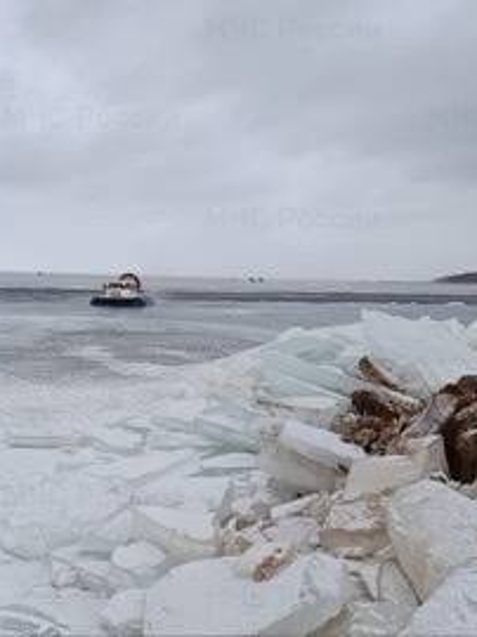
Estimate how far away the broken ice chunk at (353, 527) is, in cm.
365.8
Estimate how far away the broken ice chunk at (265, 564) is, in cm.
350.4
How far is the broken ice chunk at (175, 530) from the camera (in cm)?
402.5
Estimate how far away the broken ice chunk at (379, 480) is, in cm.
404.3
